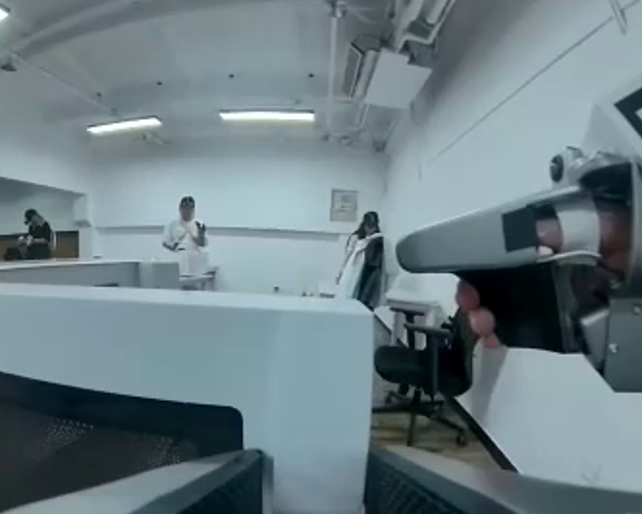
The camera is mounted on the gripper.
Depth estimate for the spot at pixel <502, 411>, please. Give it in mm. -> approx. 1391 mm
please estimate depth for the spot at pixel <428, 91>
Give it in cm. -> approx. 316 cm
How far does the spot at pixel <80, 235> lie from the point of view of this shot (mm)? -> approx. 4861 mm
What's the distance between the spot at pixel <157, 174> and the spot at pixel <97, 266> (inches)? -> approx. 225 in
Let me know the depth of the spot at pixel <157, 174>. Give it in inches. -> approx. 200 in
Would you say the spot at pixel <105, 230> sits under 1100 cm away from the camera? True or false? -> true
